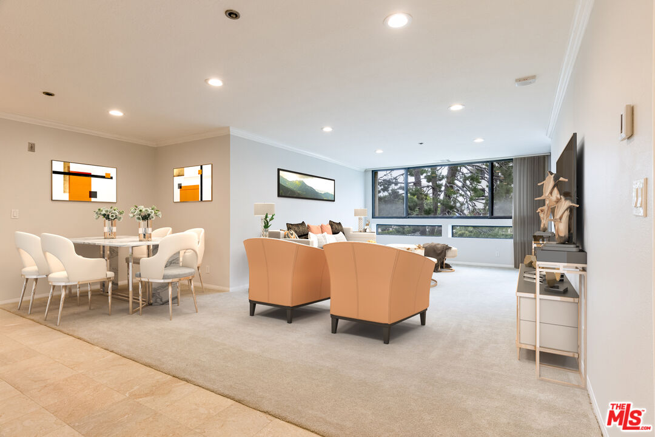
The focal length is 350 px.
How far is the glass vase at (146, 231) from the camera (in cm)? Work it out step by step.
Opposite edges: (145, 220), (145, 241)
Actual size ≈ 26.6 cm
Size in the image = 241 - 220 = 21 px
Depth = focal length × actual size / size in the image = 350 × 26.6 / 21 = 443.3 cm
